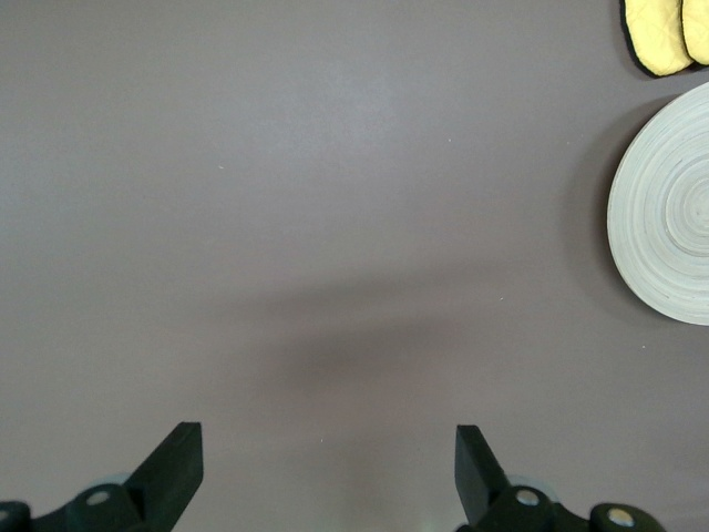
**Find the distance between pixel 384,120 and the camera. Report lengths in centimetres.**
About 51.4 cm

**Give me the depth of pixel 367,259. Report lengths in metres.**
About 0.545 m

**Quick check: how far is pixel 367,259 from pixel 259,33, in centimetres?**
About 29.4 cm

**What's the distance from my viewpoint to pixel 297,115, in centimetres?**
About 51.1 cm

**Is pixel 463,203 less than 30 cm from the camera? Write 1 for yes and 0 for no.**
0

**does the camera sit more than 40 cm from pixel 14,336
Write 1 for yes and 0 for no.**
1

